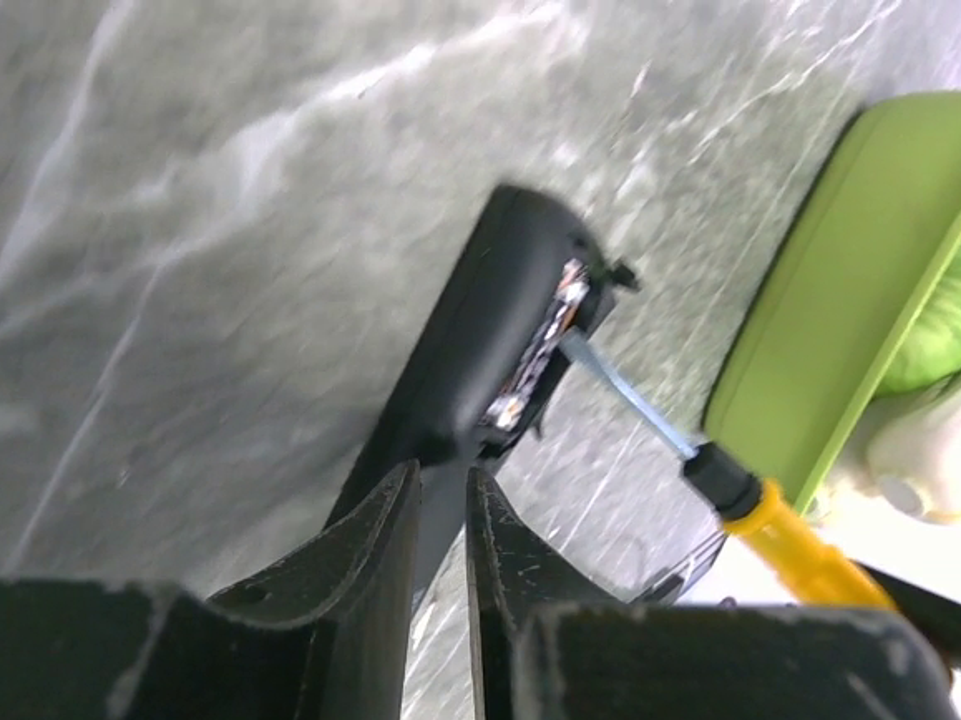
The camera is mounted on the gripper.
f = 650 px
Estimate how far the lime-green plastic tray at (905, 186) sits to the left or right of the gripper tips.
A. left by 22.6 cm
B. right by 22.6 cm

B

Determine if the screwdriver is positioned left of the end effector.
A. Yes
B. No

B

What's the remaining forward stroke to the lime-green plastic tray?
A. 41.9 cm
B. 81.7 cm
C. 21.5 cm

C

